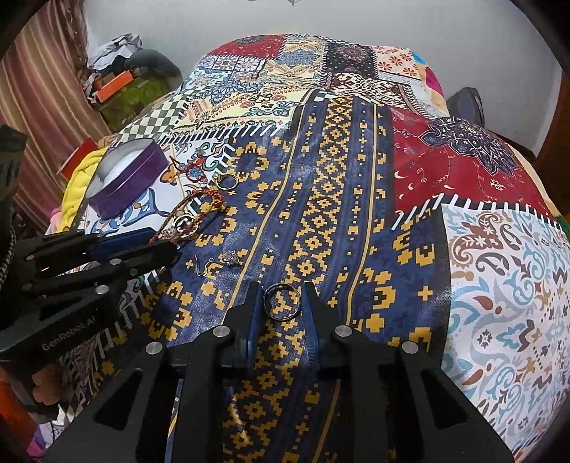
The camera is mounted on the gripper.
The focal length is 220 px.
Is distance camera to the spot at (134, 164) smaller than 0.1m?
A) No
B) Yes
A

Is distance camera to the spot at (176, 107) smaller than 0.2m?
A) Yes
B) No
B

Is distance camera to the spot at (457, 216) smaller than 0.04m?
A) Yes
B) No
B

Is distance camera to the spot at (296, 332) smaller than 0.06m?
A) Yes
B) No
B

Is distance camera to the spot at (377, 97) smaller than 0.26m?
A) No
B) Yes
A

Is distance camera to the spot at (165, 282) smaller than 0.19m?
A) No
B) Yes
B

